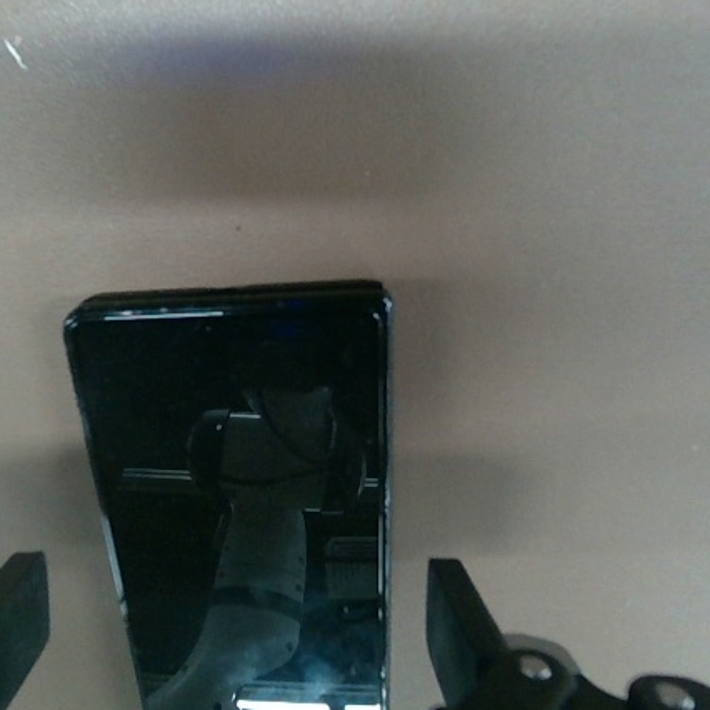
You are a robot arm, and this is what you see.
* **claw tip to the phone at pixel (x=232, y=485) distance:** 2.7 cm
